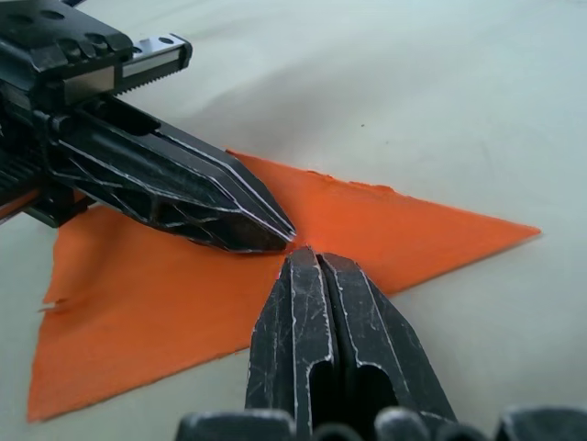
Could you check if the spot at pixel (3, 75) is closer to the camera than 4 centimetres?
no
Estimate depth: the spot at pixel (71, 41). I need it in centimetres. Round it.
Maybe 10 centimetres.
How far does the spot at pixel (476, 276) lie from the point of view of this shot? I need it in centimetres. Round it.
10 centimetres from the camera.
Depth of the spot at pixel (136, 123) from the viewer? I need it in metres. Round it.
Estimated at 0.11 metres.
